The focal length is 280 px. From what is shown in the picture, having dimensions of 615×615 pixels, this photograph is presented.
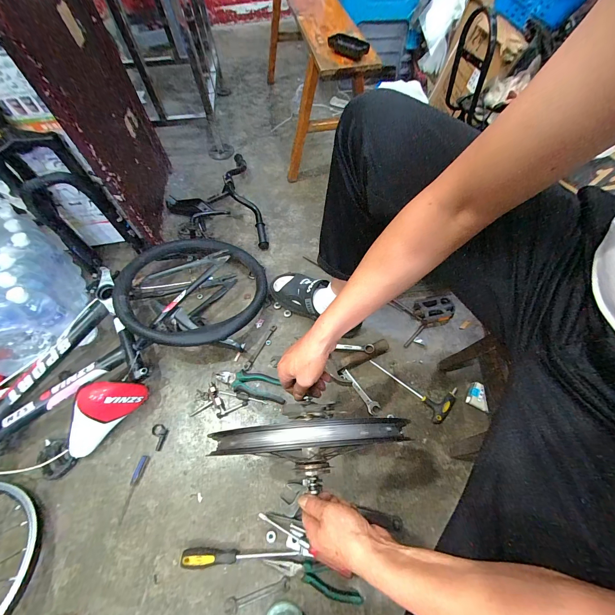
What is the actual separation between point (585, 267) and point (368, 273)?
246mm

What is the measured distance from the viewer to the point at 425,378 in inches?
27.90

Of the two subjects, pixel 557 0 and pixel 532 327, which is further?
pixel 557 0

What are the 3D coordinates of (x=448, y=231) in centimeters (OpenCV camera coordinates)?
(16.5, -8.9, 33.1)

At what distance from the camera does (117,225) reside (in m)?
0.796

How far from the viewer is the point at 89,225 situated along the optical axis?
0.821 metres

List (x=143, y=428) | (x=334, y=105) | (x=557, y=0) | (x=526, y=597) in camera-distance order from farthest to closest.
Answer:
(x=334, y=105) → (x=557, y=0) → (x=143, y=428) → (x=526, y=597)

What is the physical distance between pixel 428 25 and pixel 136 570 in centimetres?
185.7

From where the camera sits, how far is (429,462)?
2.033 ft

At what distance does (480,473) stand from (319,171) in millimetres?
1091

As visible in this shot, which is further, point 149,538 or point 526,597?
point 149,538

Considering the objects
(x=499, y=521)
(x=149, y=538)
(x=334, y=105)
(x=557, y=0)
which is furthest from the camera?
(x=334, y=105)

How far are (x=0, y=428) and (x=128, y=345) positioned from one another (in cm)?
29.3

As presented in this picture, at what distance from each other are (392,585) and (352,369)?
458 mm

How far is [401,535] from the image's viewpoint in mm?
549

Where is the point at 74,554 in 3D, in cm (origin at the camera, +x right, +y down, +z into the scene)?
(-45.4, 48.2, 55.1)

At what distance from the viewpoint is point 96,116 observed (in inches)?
27.24

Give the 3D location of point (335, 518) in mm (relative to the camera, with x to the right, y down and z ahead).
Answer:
(35, 263, 353)

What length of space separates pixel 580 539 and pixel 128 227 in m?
1.065

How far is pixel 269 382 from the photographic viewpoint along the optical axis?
2.325 ft

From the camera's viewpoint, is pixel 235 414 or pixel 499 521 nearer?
pixel 499 521

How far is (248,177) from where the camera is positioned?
3.588 feet

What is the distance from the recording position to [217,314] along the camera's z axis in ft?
2.664
